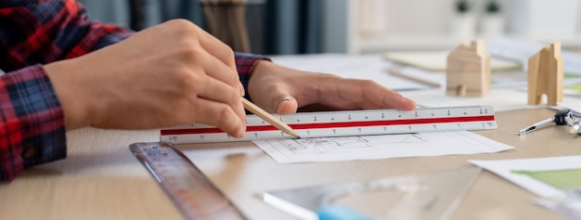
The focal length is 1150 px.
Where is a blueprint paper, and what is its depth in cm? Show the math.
Location: (378, 147)
Edge pixels: (259, 147), (511, 147)
Size in pixels = 511 - 259 = 252 px
Actual size ≈ 22.1 cm
Depth = focal length × actual size / size in pixels = 1150 × 22.1 / 252 = 100.9 cm
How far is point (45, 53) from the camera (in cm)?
128.6
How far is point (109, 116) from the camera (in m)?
0.96
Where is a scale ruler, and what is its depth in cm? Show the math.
Location: (344, 125)
Edge pixels: (161, 134), (492, 117)
Size in pixels = √((492 - 161)² + (134 - 117)²) = 331 px
Actual size ≈ 30.9 cm
Depth = focal length × actual size / size in pixels = 1150 × 30.9 / 331 = 107.4 cm
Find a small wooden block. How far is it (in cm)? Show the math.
Location: (546, 75)
Edge pixels: (541, 103), (550, 44)
Size in pixels = √((550 - 541)² + (103 - 44)²) = 60 px
Actual size ≈ 6.4 cm
Depth = focal length × actual size / size in pixels = 1150 × 6.4 / 60 = 122.7 cm
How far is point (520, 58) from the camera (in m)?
1.60
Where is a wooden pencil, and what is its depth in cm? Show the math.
Location: (268, 117)
Edge pixels: (240, 98), (299, 136)
Size in pixels = √((299 - 240)² + (136 - 98)²) = 70 px
Actual size ≈ 6.3 cm
Depth = focal length × actual size / size in pixels = 1150 × 6.3 / 70 = 103.5 cm
